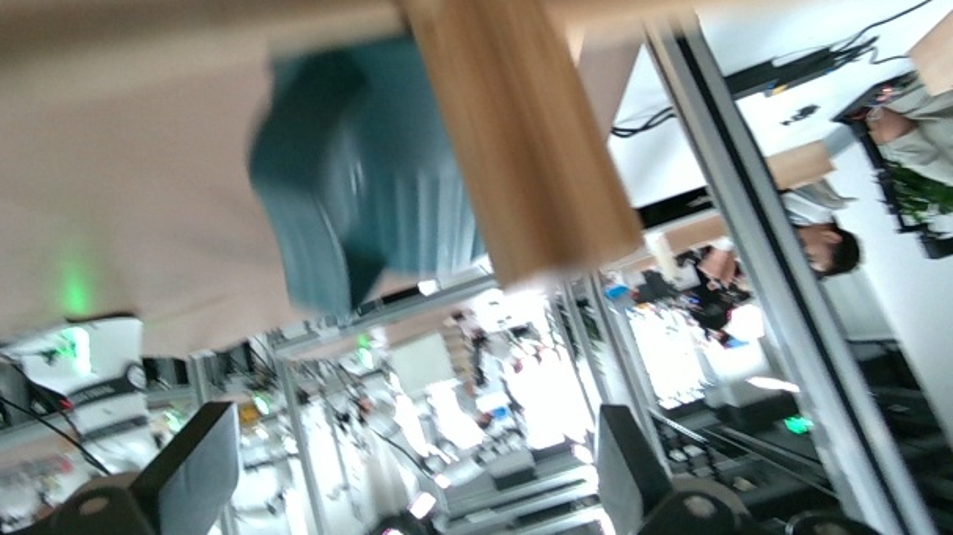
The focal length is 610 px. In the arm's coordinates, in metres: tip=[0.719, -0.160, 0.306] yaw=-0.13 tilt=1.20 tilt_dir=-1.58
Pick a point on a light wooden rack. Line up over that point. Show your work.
Light wooden rack: at (490, 61)
Going straight down, the gripper lands at: (365, 265)
Gap right in the picture ≈ 0.040 m
Gap up in the picture ≈ 0.070 m
Picture right, in the arm's axes = (cos(yaw), sin(yaw)) = (cos(-0.13), sin(-0.13)) = (0.992, -0.130)
Picture up, in the arm's axes = (-sin(yaw), cos(yaw)) = (0.130, 0.992)
Move = gap right × picture right + gap up × picture up = 0.040 × (0.992, -0.130) + 0.070 × (0.130, 0.992) = (0.049, 0.064) m
Goal = tip + move = (0.719, -0.160) + (0.049, 0.064) = (0.768, -0.096) m
Distance to move = √(0.049² + 0.064²) = 0.081 m
Already lined up (within 0.02 m)? 0.081 ≥ 0.02, so no
